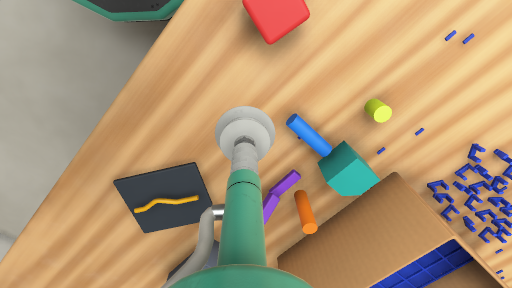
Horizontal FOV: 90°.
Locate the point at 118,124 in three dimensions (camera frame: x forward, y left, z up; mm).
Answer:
(374, 201, 28)

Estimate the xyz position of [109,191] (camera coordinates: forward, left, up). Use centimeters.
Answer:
(42.8, 24.5, -7.9)

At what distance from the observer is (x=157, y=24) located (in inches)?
38.56

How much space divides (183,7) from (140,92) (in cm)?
12.6

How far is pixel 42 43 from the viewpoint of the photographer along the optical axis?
99.8 cm

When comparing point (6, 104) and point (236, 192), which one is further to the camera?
point (6, 104)

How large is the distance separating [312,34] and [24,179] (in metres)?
1.590

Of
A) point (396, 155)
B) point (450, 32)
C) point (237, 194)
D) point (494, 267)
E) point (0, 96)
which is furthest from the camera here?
point (0, 96)

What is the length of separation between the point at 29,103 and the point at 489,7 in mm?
1492

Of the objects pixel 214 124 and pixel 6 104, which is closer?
pixel 214 124

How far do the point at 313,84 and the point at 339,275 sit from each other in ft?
0.933

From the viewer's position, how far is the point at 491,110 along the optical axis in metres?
0.382

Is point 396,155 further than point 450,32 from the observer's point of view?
Yes

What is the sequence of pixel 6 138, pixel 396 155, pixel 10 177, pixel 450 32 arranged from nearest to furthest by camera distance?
pixel 450 32, pixel 396 155, pixel 6 138, pixel 10 177

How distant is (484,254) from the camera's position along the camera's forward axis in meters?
0.530

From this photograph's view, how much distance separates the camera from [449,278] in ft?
1.730

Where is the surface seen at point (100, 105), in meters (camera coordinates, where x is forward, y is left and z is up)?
(1.119, 0.679, 0.168)

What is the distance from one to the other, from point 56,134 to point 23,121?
13.8 centimetres

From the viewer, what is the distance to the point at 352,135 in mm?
394

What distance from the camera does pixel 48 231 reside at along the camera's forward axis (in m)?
0.465

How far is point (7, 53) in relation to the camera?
3.315ft

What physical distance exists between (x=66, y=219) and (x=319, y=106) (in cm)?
47.4

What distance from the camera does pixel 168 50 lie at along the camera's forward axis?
329 millimetres
